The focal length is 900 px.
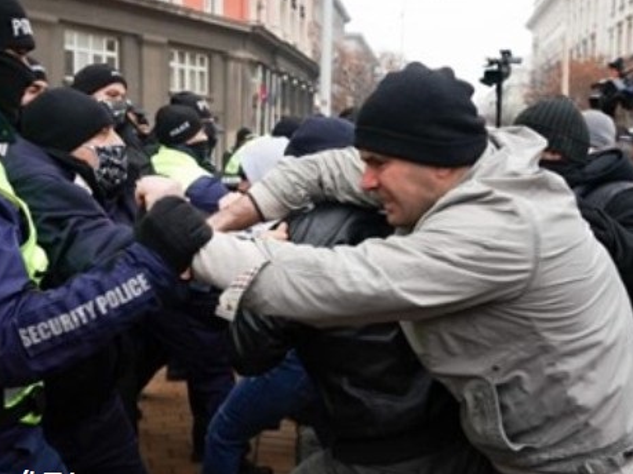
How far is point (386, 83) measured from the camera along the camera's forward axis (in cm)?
252

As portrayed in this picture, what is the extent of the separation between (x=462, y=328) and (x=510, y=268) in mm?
218

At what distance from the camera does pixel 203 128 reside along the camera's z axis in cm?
715

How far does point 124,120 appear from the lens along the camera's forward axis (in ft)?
18.9

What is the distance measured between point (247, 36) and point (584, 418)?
3381 cm

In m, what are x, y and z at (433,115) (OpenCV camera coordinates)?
(0.31, -0.32, 2.39)

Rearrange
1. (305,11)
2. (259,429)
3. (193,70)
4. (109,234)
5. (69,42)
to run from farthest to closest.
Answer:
(305,11) > (193,70) > (69,42) > (259,429) > (109,234)

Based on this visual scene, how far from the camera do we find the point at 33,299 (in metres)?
2.16

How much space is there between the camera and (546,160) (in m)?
3.87

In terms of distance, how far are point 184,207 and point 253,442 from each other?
12.4 ft

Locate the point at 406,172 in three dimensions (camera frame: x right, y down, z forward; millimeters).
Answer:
(241, -173, 2449)

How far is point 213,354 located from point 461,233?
282 centimetres

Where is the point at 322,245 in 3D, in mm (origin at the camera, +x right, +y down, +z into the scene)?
(17, 28, 2859)

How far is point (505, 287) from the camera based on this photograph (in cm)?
224

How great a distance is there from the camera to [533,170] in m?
2.40

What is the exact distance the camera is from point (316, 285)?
7.34ft

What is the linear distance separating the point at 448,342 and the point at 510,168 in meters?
0.48

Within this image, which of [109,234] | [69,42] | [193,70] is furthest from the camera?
[193,70]

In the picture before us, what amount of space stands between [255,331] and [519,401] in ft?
2.44

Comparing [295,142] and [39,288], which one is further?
[295,142]

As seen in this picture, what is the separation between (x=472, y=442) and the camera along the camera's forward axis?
8.22 feet

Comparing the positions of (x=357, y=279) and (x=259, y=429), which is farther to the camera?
(x=259, y=429)

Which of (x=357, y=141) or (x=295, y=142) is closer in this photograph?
(x=357, y=141)
